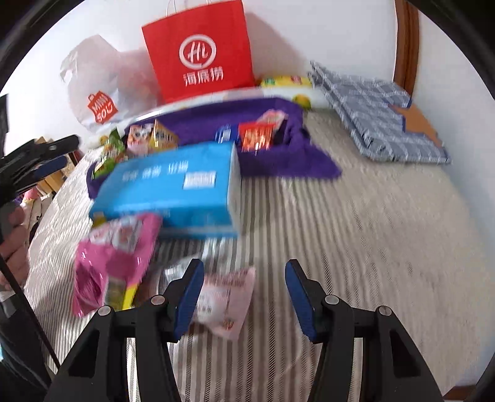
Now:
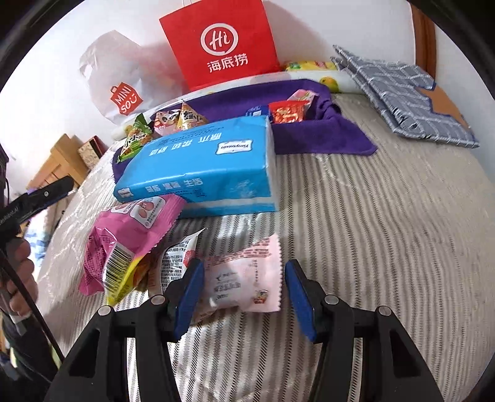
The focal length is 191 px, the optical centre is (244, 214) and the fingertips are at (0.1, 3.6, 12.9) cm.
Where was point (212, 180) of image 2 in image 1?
[178, 212]
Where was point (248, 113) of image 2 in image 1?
[218, 134]
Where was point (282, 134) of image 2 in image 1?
[249, 158]
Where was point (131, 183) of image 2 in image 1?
[105, 207]
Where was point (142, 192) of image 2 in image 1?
[116, 217]
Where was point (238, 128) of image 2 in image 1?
[204, 158]
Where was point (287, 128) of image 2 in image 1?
[253, 154]
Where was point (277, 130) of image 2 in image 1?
[243, 156]
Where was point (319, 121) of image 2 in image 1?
[285, 147]
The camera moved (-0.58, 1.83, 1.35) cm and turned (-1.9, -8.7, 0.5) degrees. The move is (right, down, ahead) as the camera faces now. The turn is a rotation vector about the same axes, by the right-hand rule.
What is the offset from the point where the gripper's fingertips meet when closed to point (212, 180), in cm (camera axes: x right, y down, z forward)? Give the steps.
In image 1: (178, 212)
Lens distortion: small
With the camera's turn undone = (178, 212) rotated by (1.9, 8.7, -0.5) degrees = (209, 206)
Parallax in y = 206 - 180 = 26 px
Pixels from centre = 206 - 214 = -8 px
Depth = (focal length * move down - pixels from centre * move ahead) / parallax = (191 * 1.83 - (-8) * 1.35) / 26 = (349.53 - (-10.8)) / 26 = 360.33 / 26 = 13.9 cm
Right of the camera = (x - centre x) * depth / focal length = (212 - 244) * 13.9 / 191 = -2.3 cm
Down from the camera = (y - centre y) * depth / focal length = (180 - 214) * 13.9 / 191 = -2.5 cm
Offset = (right, down, depth) - fingertips = (-2.3, -2.5, 13.9) - (0.1, 3.6, 12.9) = (-2.4, -6.1, 1.0) cm
If I closed now, would that point be between the fingertips? no
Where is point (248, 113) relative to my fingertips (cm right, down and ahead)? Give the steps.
In image 1: (218, 134)
Lens distortion: too large to triangulate
Estimated depth ~ 25.6 cm
Right of the camera ~ 0.6 cm
Down from the camera ~ -15.1 cm
Offset = (right, down, depth) - fingertips = (0.6, -15.1, 25.6) - (0.1, 3.6, 12.9) = (0.5, -18.7, 12.7) cm
If I closed now, would that point be between the fingertips? no
